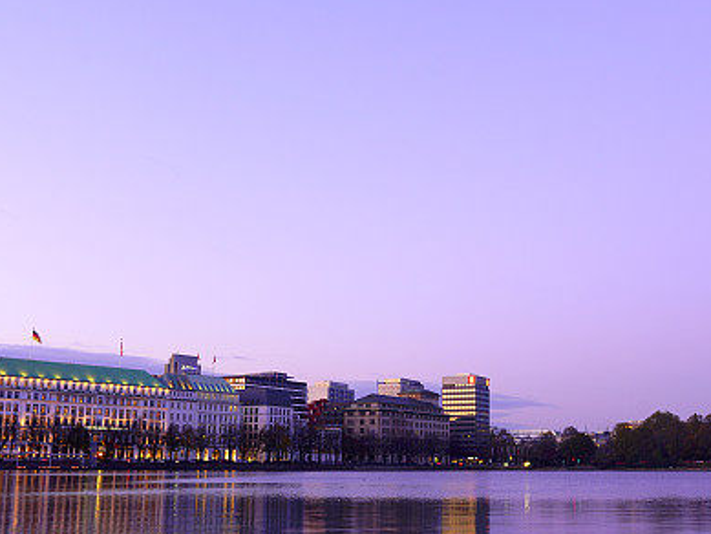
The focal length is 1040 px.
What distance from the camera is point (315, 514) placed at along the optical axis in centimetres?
5227

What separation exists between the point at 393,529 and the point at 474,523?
18.9 ft

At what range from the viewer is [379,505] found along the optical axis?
64.4 meters

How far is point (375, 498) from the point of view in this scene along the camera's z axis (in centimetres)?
7801

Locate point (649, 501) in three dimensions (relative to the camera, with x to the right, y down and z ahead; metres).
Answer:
(20.68, 16.46, 70.97)

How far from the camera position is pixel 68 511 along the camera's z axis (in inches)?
2225

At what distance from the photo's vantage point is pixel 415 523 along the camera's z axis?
45004 millimetres

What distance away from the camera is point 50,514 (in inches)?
2061

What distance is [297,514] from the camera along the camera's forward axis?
5231 centimetres

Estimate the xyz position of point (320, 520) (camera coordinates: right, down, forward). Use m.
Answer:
(-1.54, 11.47, 47.43)

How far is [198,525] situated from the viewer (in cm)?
4298

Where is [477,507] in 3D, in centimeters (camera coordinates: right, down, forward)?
(753, 1472, 6311)

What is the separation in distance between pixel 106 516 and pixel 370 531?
16.4m

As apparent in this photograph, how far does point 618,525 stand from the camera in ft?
144
